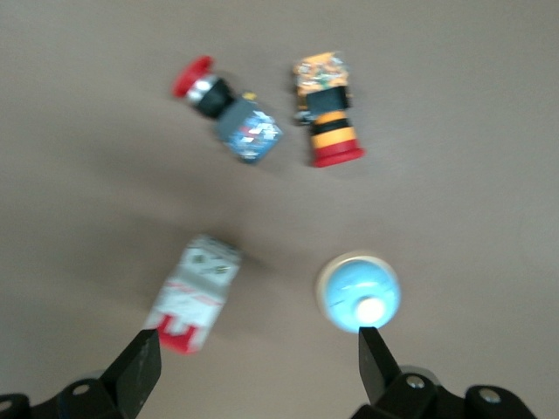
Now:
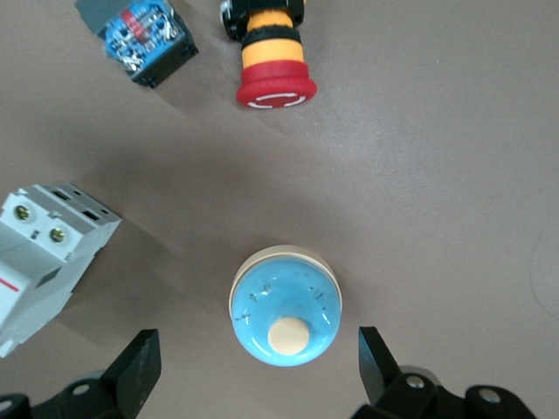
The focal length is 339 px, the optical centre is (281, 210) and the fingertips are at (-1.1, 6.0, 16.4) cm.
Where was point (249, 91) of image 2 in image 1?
[322, 163]
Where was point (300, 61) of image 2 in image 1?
[353, 138]
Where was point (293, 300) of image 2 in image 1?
[367, 288]
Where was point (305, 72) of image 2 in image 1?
[356, 144]
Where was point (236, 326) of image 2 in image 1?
[331, 311]
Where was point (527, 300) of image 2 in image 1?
[521, 264]
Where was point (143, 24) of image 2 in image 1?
[255, 132]
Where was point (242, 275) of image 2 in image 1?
[328, 277]
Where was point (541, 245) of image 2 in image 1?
[523, 225]
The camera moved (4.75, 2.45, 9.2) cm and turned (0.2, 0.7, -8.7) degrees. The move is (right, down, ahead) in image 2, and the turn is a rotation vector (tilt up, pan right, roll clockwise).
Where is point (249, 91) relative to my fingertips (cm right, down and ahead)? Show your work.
Same point in image 1: (322, 163)
Lens distortion: small
With the camera's turn undone = (322, 163) rotated by (-0.2, -0.7, 8.7) degrees = (324, 171)
Disparity in y = 171 - 91 = 80 px
Pixels from centre = 171 - 210 = -39 px
Depth = (focal length * move down - pixels from centre * move ahead) / disparity = (339 * 2.45 - (-39) * 9.2) / 80 = (830.55 - (-358.8)) / 80 = 1189.35 / 80 = 14.9 cm
Right of the camera = (x - centre x) * depth / focal length = (249 - 281) * 14.9 / 339 = -1.4 cm
Down from the camera = (y - centre y) * depth / focal length = (91 - 210) * 14.9 / 339 = -5.2 cm
Offset = (right, down, depth) - fingertips = (-1.4, -5.2, 14.9) - (-1.1, 6.0, 16.4) = (-0.3, -11.2, -1.5) cm
Would the fingertips close on that exact spot? no
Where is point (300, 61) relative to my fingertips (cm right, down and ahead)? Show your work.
Same point in image 1: (353, 138)
Lens distortion: small
With the camera's turn undone = (353, 138) rotated by (-0.2, -0.7, 8.7) degrees = (359, 151)
Disparity in y = 151 - 61 = 90 px
Pixels from centre = 151 - 210 = -59 px
Depth = (focal length * move down - pixels from centre * move ahead) / disparity = (339 * 2.45 - (-59) * 9.2) / 90 = (830.55 - (-542.8)) / 90 = 1373.35 / 90 = 15.3 cm
Right of the camera = (x - centre x) * depth / focal length = (300 - 281) * 15.3 / 339 = 0.9 cm
Down from the camera = (y - centre y) * depth / focal length = (61 - 210) * 15.3 / 339 = -6.7 cm
Offset = (right, down, depth) - fingertips = (0.9, -6.7, 15.3) - (-1.1, 6.0, 16.4) = (2.0, -12.7, -1.1) cm
Would the fingertips close on that exact spot? no
